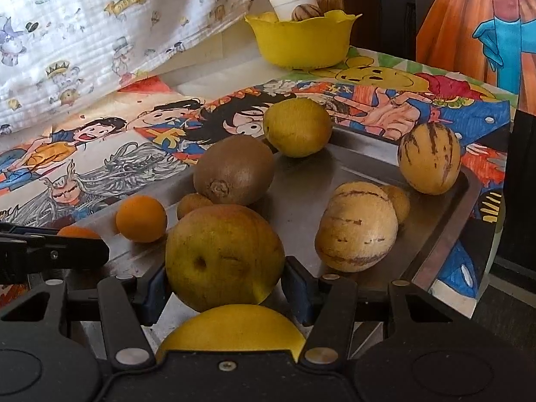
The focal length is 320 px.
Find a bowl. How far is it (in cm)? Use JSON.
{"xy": [304, 40], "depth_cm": 47.3}
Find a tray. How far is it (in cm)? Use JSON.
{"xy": [435, 234], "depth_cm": 17.1}
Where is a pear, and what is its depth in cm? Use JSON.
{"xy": [224, 257], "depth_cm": 10.8}
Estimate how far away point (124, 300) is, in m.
0.079
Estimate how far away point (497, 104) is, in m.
0.251
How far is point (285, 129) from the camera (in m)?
0.258
